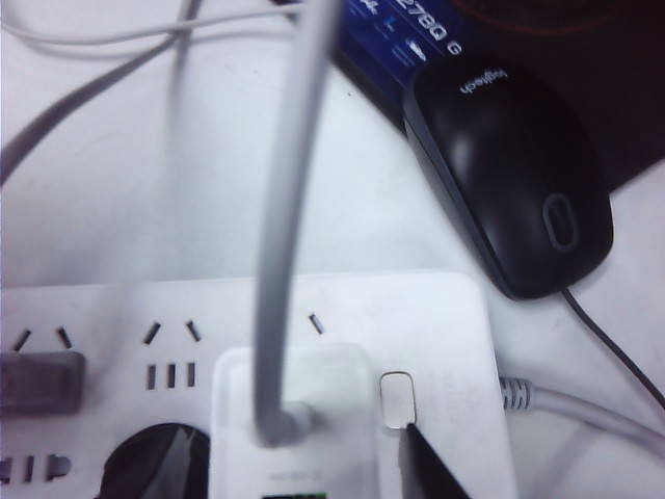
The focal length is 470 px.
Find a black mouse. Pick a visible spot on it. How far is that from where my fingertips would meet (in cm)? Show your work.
Where the fingertips would meet: pixel (294, 432), depth: about 9.6 cm
Black mouse: pixel (502, 146), depth: about 17.8 cm
Forward = object depth - fingertip depth = 17.8 - 9.6 = 8.2 cm
Right of the fingertips: about 7.1 cm
Down from the fingertips: about -7.6 cm
Total distance = sqrt(forward^2 + right^2 + down^2) = sqrt(8.2^2 + 7.1^2 + (-7.6)^2) = 13.2 cm
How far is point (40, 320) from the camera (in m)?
0.161
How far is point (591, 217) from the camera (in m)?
0.185
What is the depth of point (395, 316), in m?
0.170
